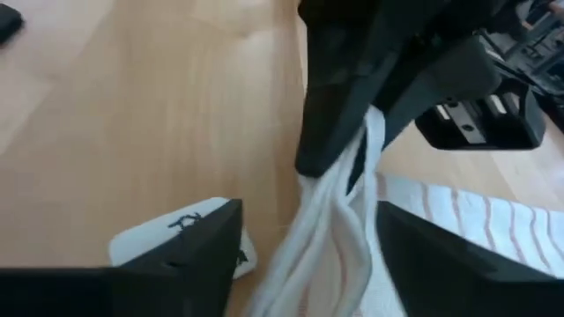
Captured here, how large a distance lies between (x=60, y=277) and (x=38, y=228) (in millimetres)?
90

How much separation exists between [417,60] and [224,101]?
0.369 feet

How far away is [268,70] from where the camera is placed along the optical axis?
8.66 inches

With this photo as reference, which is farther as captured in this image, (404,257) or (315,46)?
(315,46)

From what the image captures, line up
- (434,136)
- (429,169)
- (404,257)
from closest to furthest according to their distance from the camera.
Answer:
1. (404,257)
2. (434,136)
3. (429,169)

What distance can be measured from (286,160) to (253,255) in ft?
0.210

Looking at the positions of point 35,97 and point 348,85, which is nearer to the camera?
point 348,85

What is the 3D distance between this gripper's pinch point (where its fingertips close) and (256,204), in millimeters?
45

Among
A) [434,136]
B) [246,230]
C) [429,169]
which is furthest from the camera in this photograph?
[429,169]

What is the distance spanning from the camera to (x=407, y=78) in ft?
0.372

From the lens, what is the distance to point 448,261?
0.064 meters

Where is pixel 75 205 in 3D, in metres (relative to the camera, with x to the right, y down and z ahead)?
(-0.081, 0.018, 0.110)

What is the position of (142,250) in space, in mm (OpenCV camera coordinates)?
(-56, 35, 111)

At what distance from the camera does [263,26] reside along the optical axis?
257mm

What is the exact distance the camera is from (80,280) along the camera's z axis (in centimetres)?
3.5

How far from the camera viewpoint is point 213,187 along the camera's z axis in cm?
14.1

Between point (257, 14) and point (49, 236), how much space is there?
0.791 feet

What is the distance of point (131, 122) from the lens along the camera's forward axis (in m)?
0.141

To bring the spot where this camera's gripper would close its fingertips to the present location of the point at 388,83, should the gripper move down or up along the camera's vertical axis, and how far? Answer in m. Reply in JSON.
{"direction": "up", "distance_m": 0.050}

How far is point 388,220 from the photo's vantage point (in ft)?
0.300

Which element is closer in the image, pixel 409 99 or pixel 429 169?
pixel 409 99

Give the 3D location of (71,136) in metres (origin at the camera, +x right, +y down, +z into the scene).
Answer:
(-0.094, -0.011, 0.124)

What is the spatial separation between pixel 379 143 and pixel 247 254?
0.075 metres

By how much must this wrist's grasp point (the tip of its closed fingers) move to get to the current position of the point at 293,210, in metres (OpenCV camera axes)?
(-0.005, 0.009, 0.046)

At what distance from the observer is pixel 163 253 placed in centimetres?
6.3

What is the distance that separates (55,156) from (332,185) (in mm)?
114

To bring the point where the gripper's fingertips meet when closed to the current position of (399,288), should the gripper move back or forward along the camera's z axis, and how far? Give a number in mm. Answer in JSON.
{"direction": "back", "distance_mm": 23}
